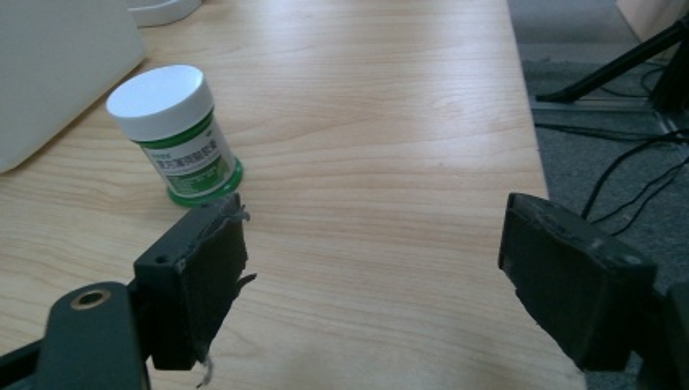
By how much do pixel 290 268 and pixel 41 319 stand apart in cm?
9.9

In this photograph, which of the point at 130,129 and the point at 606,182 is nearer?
the point at 130,129

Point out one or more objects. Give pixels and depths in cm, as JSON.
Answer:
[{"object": "green label", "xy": [179, 138], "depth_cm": 14.3}]

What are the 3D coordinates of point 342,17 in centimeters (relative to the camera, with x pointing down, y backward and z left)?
(-15.8, -31.3, 0.2)

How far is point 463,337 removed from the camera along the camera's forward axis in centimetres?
11.3

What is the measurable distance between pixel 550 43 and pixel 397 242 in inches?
63.55

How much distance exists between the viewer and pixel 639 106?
1.076m

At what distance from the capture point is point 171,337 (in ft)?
0.219

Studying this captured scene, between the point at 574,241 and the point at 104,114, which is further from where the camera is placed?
the point at 104,114

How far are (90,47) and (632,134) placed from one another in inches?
49.64

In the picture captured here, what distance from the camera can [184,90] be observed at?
0.460 ft

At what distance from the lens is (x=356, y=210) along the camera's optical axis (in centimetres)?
15.6

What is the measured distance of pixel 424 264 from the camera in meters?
0.133

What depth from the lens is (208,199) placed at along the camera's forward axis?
0.557 feet

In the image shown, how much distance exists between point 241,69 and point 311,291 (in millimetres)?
199

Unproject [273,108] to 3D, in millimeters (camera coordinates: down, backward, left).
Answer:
(-55, -223, 44)

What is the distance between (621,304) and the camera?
61 mm
